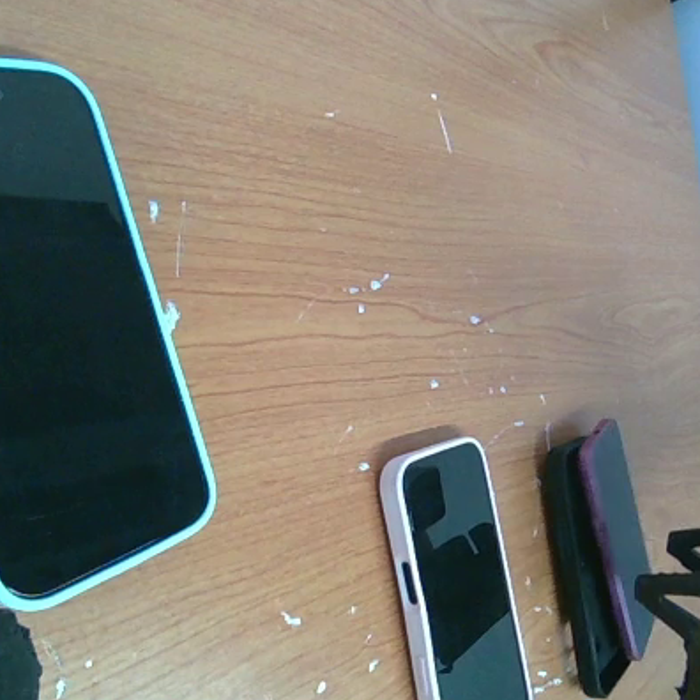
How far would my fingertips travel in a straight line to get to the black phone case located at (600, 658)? 14.5 inches.
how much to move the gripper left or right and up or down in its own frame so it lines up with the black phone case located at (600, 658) Right: 5.7 inches, then down: 9.5 inches.
